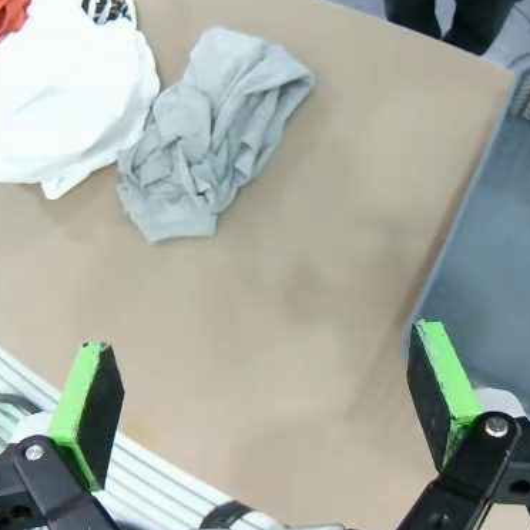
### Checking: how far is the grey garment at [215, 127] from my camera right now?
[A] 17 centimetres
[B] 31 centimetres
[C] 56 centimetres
C

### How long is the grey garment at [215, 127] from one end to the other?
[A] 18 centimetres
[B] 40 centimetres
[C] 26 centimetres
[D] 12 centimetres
C

